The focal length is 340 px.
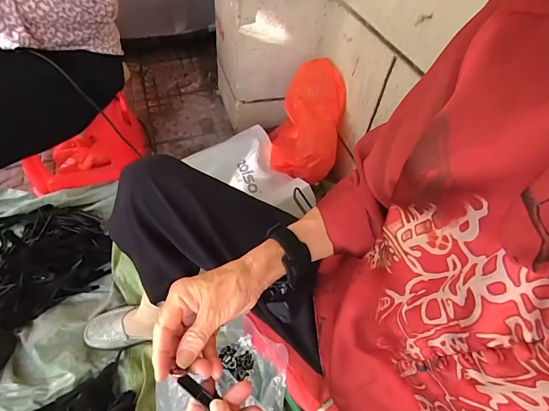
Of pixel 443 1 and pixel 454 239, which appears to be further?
pixel 443 1

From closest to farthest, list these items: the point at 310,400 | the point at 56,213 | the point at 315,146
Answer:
the point at 310,400 → the point at 315,146 → the point at 56,213

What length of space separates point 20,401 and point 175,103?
0.93 metres

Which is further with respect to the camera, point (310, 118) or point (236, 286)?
point (310, 118)

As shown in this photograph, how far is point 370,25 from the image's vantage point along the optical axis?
70.5cm

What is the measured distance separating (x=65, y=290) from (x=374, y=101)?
2.632 ft

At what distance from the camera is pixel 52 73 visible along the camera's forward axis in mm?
592

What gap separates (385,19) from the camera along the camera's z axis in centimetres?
65.6

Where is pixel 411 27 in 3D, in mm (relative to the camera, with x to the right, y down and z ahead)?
(245, -318, 600)

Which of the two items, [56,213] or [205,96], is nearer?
[56,213]

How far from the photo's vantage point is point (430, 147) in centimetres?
22.8

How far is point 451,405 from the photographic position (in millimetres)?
250

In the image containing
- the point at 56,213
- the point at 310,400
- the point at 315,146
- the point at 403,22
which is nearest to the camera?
the point at 310,400

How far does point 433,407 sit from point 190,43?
4.453ft

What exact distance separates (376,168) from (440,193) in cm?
10.4

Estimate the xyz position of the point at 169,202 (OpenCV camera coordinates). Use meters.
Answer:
(-0.137, -0.004, 0.439)

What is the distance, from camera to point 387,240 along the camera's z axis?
292mm

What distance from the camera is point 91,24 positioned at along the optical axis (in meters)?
0.59

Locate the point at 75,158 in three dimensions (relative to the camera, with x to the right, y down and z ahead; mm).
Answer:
(-542, -128, 917)

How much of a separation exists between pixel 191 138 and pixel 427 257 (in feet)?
3.10

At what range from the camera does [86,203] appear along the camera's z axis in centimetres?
89.5

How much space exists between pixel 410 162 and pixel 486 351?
0.13 metres

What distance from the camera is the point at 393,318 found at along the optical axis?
26.7cm
